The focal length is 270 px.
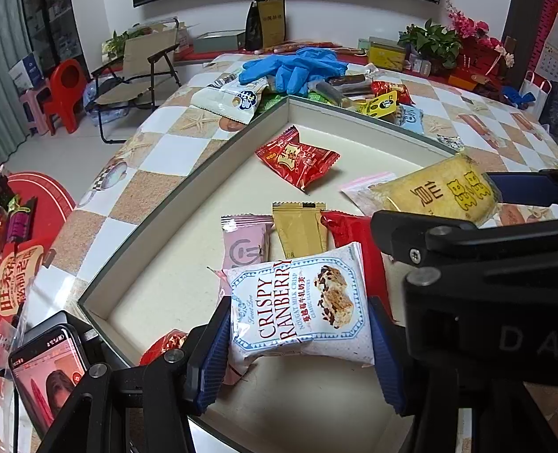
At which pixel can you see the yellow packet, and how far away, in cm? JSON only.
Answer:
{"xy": [440, 193], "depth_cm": 11.0}

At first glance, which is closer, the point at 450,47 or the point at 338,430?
the point at 338,430

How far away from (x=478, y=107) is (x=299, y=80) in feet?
1.113

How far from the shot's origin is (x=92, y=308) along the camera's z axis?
150 mm

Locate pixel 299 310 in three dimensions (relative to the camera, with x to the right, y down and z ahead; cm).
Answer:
(0.7, 3.2, 9.9)

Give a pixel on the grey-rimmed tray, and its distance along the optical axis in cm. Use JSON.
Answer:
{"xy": [165, 224], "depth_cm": 19.7}

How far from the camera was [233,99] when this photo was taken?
0.314m

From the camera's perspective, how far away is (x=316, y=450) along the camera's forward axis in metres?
0.113

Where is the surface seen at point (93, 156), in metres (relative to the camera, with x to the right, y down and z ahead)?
(-1.085, -0.408, 1.275)

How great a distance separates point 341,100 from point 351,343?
0.980 feet

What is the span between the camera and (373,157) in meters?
0.260

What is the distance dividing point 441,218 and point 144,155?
0.296 meters

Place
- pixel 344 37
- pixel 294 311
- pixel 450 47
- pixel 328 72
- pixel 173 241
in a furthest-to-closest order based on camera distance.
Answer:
pixel 344 37 → pixel 450 47 → pixel 328 72 → pixel 173 241 → pixel 294 311

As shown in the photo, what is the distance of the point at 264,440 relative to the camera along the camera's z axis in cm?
11.8

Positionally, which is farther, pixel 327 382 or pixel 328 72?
pixel 328 72

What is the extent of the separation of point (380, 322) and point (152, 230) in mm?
165

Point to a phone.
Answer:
(50, 374)

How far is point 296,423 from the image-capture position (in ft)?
0.407

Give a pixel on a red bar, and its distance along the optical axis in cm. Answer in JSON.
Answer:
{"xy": [346, 228], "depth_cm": 18.2}

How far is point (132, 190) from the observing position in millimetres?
245

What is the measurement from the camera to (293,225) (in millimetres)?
188
